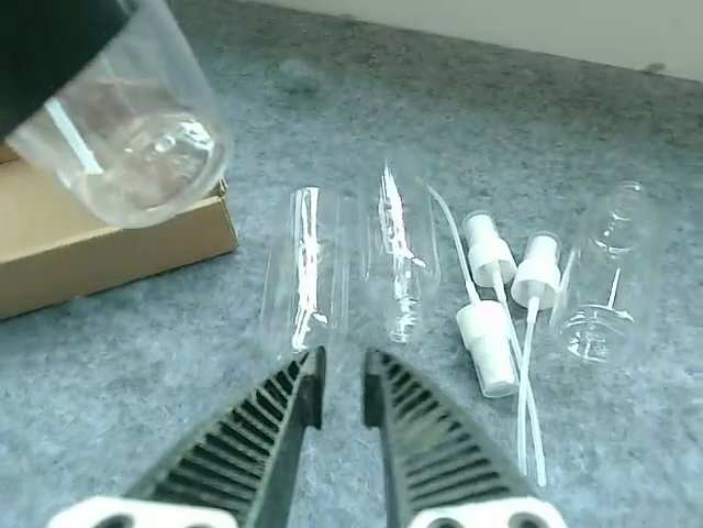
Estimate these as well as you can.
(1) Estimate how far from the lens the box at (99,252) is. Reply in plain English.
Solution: The distance between the lens and the box at (99,252) is 25.3 cm.
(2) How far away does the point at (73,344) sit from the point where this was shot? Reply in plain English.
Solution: From the viewpoint of this photo, the point at (73,344) is 25.5 cm away.
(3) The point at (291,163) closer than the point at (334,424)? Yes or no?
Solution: No
